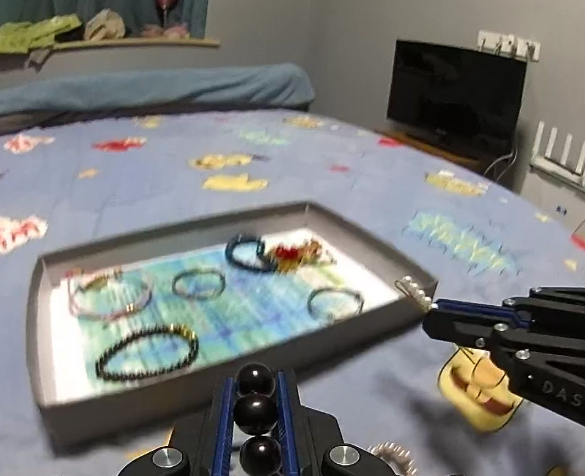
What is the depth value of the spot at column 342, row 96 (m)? 2.330m
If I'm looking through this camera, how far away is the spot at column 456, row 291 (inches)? 14.0in
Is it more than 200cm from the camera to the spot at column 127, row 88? No
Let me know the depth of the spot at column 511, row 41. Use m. 1.360m
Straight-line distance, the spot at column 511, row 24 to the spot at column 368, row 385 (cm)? 186.3cm
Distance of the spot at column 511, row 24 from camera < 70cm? No
